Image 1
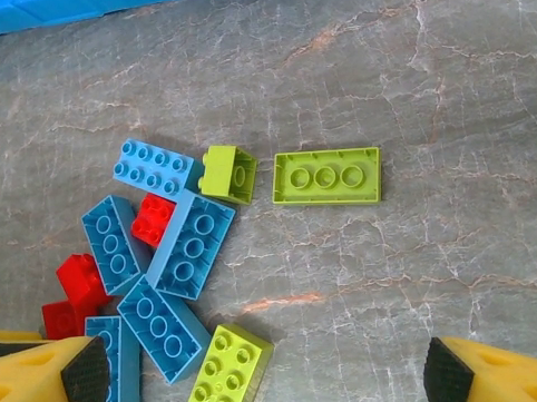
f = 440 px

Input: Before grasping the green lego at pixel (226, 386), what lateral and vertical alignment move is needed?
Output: 2.2 cm left; 13.4 cm down
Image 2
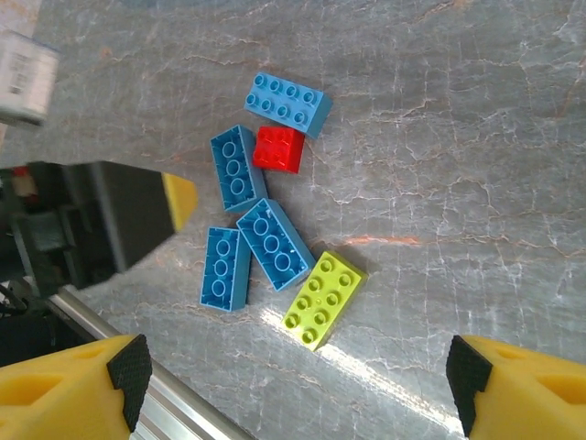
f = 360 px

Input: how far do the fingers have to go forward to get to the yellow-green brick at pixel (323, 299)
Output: 12.8 cm
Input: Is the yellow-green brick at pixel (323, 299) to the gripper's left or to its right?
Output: right
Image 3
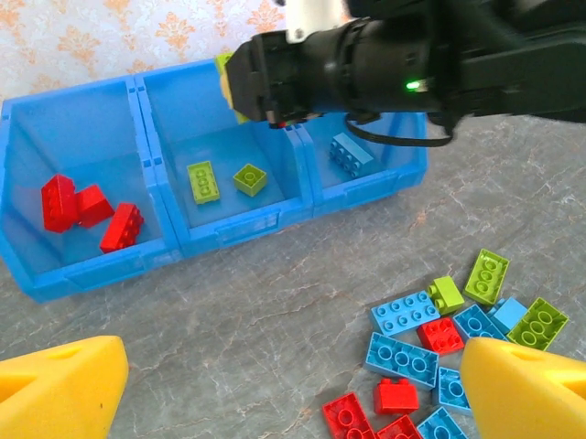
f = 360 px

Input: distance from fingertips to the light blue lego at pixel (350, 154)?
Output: 41.5 cm
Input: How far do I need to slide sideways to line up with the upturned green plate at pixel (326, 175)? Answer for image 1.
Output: 3.7 cm right
